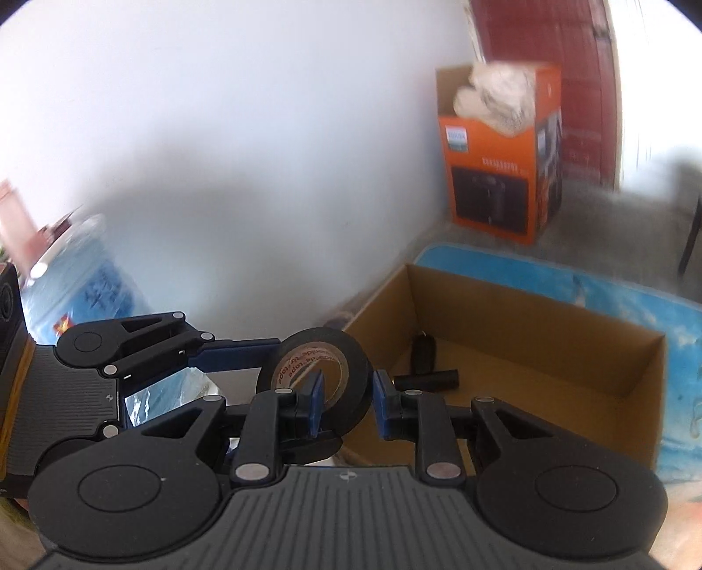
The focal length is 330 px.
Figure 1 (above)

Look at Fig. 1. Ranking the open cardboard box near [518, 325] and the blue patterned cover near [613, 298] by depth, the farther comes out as the blue patterned cover.
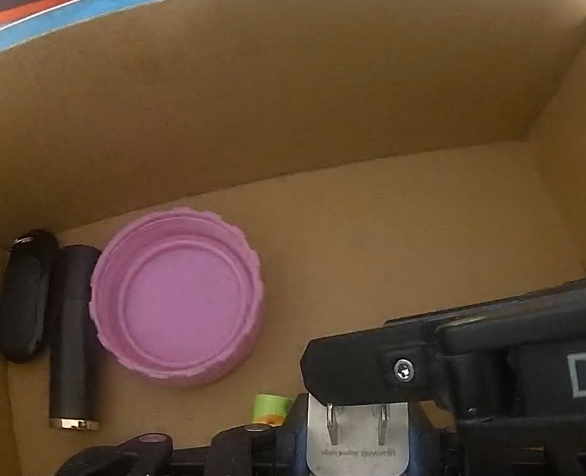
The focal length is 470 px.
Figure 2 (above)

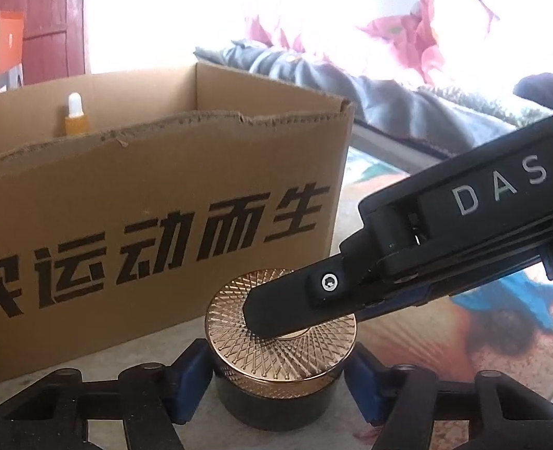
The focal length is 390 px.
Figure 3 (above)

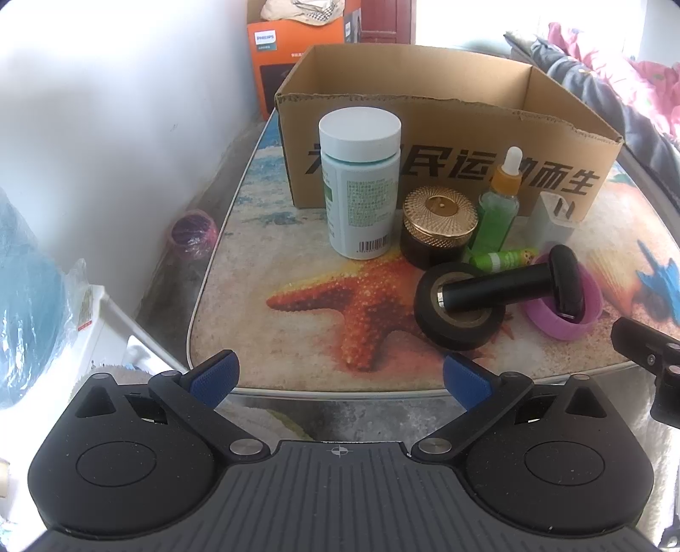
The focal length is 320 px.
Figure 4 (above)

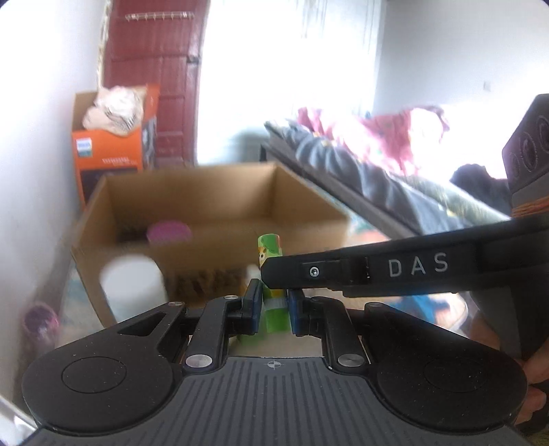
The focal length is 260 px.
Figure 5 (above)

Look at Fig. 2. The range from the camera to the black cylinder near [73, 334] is 17.7cm.
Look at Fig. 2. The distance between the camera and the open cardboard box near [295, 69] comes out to 16.8cm.
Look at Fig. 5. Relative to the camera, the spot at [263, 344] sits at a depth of 24.7cm.
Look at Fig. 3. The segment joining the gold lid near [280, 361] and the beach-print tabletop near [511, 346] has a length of 15.9cm.
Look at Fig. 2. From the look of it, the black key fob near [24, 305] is 18.6cm from the camera.
